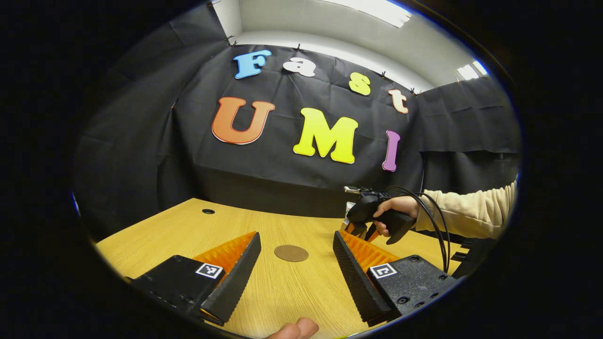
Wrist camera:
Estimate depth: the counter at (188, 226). 31.1 centimetres
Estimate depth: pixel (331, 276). 24.7 centimetres
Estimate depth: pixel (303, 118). 72.3 centimetres
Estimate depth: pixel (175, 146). 50.1 centimetres
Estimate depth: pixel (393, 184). 81.3 centimetres
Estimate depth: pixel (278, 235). 43.2 centimetres
